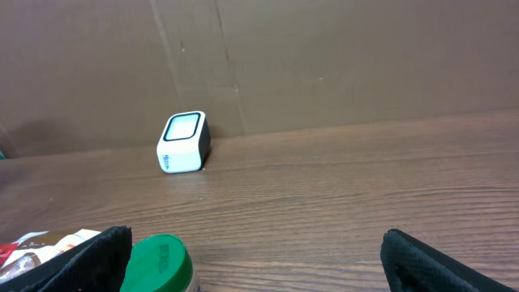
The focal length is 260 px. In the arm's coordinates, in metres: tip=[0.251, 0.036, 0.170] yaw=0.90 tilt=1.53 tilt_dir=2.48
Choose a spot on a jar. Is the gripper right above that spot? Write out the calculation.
Jar: pixel (160, 272)
Spot straight below the gripper: below the image
Offset right in the image ≈ -0.099 m
Offset up in the image ≈ 0.075 m
Image right, in the arm's axes = (cos(yaw), sin(yaw)) = (cos(0.90), sin(0.90)) = (0.622, 0.783)
Image up, in the arm's axes = (-sin(yaw), cos(yaw)) = (-0.783, 0.622)
Move = offset right × image right + offset up × image up = -0.099 × (0.622, 0.783) + 0.075 × (-0.783, 0.622) = (-0.120, -0.031) m
New position = tip + move = (0.251, 0.036) + (-0.120, -0.031) = (0.131, 0.005) m
Length of the move = √((-0.120)² + (-0.031)²) = 0.124 m
Lined up (within 0.02 m)? 0.124 ≥ 0.02, so no
